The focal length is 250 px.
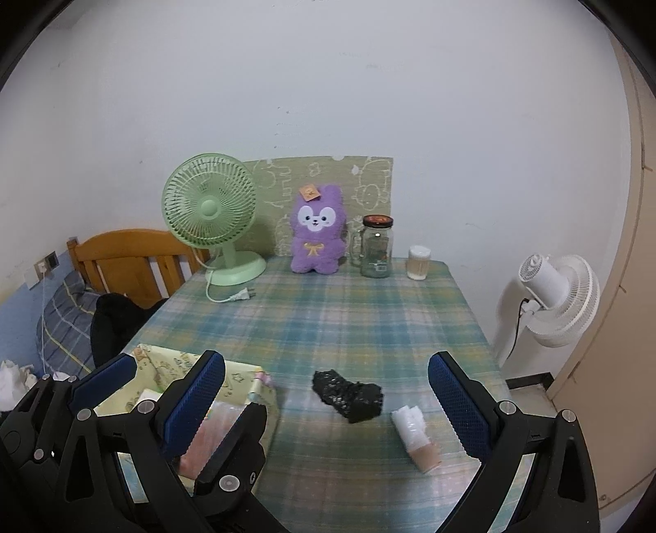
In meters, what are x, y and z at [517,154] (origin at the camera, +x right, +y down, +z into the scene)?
(0.539, -0.361, 0.491)

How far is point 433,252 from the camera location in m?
0.68

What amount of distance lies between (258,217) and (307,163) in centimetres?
20.7

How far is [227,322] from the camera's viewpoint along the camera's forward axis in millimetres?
474

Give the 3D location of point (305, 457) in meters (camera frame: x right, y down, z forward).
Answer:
(-0.025, 0.207, 0.246)

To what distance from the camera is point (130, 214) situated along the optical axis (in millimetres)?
699

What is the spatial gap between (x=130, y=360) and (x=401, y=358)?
0.37m

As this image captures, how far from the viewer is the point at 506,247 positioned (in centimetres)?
63.3

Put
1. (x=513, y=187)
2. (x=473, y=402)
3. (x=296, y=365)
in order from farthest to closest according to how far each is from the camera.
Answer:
(x=513, y=187) > (x=296, y=365) > (x=473, y=402)

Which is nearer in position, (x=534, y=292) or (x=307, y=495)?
(x=307, y=495)

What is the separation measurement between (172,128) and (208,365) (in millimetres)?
791

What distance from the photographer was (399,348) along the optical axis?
1.313ft

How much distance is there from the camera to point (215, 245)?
0.53 meters

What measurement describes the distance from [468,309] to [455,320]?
0.06 m

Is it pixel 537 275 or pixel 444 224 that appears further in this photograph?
pixel 444 224

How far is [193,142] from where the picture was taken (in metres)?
0.58

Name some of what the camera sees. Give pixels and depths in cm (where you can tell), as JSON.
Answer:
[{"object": "roll", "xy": [416, 435], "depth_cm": 24.6}, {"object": "plain white wall", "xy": [328, 82], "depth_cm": 47.9}, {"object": "white floor fan", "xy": [562, 295]}, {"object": "plaid-clothed table", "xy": [349, 312], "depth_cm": 49.5}, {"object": "basket", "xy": [246, 386]}, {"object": "sock", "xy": [349, 396], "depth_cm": 29.3}]

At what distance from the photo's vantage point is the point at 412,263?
0.58m
